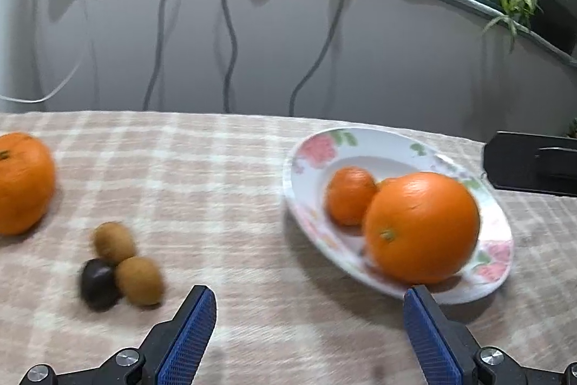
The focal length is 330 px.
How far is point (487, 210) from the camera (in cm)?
24.6
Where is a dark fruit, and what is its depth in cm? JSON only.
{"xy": [98, 289], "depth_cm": 14.3}
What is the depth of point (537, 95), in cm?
60.9
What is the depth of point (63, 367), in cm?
11.4
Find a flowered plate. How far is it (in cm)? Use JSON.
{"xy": [389, 154], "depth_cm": 28.6}
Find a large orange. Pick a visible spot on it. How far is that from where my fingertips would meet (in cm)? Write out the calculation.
Where the fingertips would meet: at (309, 290), depth ~ 13.1 cm
Large orange: at (423, 218), depth ~ 15.4 cm
Forward = object depth - fingertip depth = 15.4 - 13.1 = 2.3 cm
Right of the fingertips ~ 5.5 cm
Down from the fingertips ~ -2.7 cm
Straight-line distance = sqrt(forward**2 + right**2 + down**2) = sqrt(2.3**2 + 5.5**2 + (-2.7)**2) = 6.5 cm
